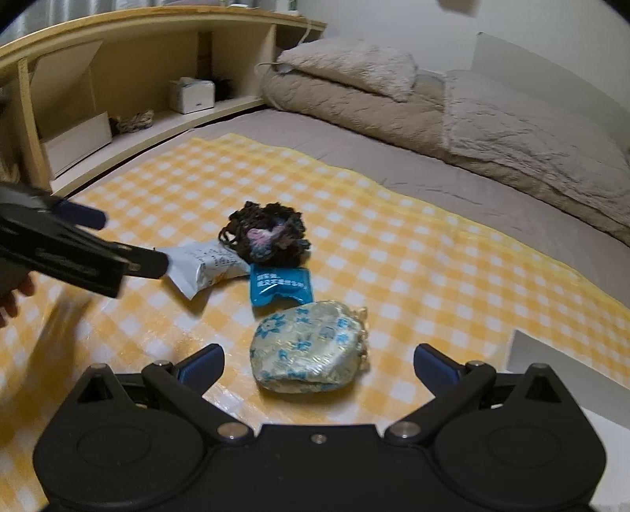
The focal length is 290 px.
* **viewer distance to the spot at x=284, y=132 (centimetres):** 61.4
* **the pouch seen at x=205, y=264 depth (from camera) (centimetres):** 25.3
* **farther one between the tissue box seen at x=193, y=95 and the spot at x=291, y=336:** tissue box seen at x=193, y=95
